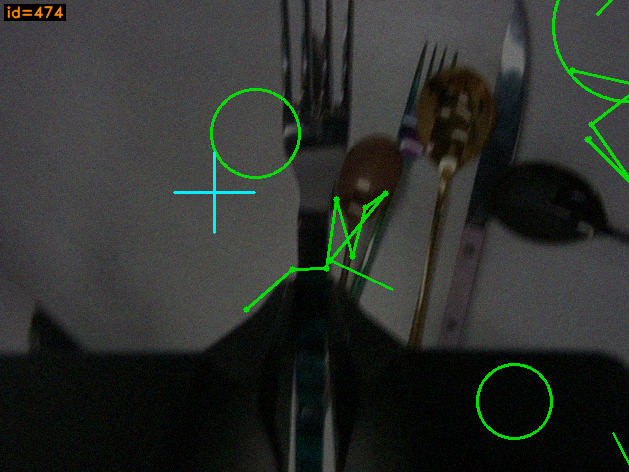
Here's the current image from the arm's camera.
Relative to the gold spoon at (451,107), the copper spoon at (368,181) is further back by 41mm.
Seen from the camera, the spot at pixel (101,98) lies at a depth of 378mm.
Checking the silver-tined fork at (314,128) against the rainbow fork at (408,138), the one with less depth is the silver-tined fork.
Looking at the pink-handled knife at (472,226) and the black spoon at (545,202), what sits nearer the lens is the black spoon.
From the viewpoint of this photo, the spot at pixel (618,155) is 182mm away.
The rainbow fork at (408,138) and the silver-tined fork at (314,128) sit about 113mm from each other.
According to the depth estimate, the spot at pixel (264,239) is 297mm from the camera.
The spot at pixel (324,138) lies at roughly 135mm from the camera.
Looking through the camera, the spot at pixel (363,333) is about 90mm away.
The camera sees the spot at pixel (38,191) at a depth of 464mm.
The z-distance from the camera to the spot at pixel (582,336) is 199mm.
